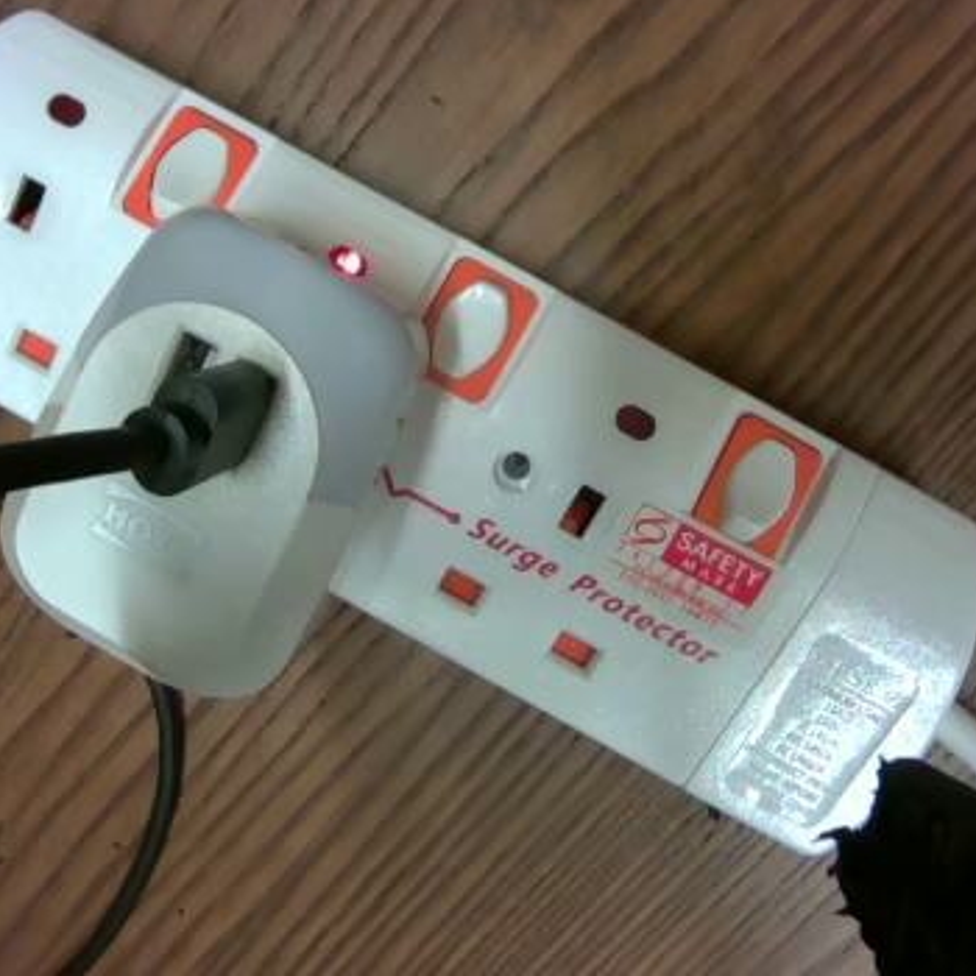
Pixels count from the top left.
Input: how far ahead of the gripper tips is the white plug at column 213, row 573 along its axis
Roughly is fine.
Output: Roughly 4 centimeters.
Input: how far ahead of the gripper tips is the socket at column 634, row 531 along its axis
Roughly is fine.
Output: Roughly 6 centimeters.
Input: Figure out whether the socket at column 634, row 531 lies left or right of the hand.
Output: Right, judging by the image.
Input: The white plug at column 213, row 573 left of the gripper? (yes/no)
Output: Yes
